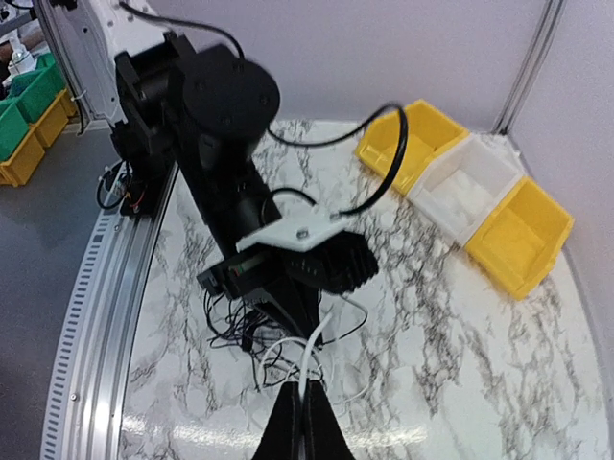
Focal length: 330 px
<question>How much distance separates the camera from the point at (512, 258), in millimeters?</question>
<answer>462 millimeters, roughly.</answer>
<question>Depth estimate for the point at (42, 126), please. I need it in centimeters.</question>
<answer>It's 57.8 centimeters away.</answer>
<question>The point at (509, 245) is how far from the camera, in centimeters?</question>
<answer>47.7 centimeters.</answer>
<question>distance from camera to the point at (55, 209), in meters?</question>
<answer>Close to 0.516 meters.</answer>
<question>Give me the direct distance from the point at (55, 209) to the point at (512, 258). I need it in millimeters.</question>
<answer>Roughly 823 millimeters.</answer>
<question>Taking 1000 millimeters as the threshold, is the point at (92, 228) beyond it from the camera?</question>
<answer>No.</answer>
